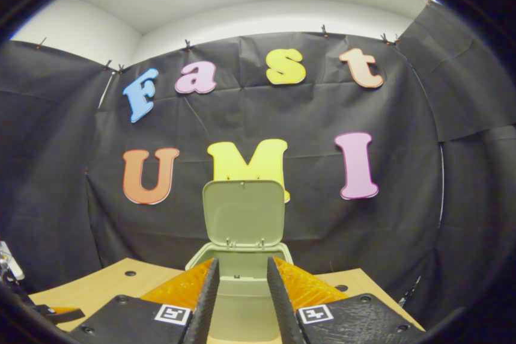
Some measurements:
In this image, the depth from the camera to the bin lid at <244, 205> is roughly 46.0 cm.
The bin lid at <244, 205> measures 19.7 cm across.
